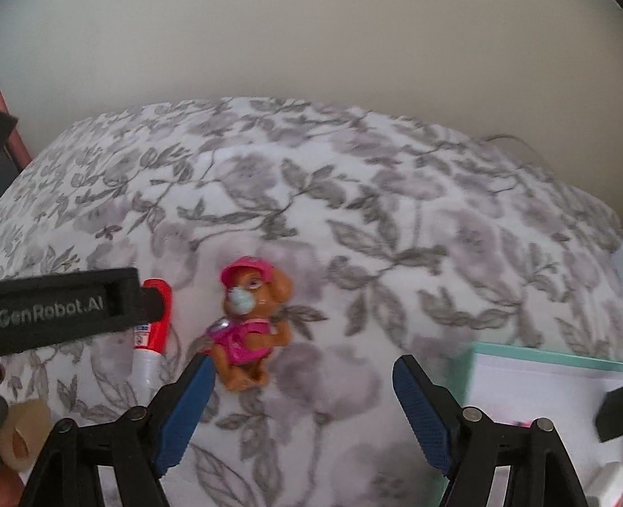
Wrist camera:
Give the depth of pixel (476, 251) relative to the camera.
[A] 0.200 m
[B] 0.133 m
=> A
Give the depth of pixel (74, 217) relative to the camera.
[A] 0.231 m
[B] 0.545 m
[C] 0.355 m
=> A
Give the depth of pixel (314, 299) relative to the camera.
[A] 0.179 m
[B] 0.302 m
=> A
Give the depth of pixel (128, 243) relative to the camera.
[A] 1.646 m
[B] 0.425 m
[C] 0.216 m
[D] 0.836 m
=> C
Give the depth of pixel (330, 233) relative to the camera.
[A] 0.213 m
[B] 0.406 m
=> A
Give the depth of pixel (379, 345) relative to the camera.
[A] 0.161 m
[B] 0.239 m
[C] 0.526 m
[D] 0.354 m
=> A
